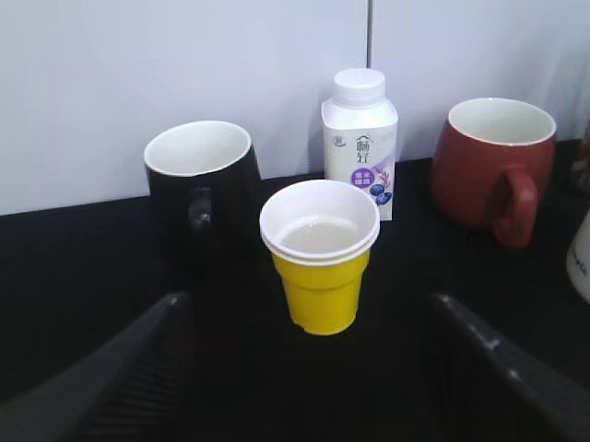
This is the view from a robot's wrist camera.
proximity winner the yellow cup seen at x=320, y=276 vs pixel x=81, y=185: The yellow cup seen at x=320, y=276.
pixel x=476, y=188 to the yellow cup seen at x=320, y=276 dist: 6 in.
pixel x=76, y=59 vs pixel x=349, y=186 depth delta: 3 in.
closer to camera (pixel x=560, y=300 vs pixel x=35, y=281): Pixel x=560, y=300.
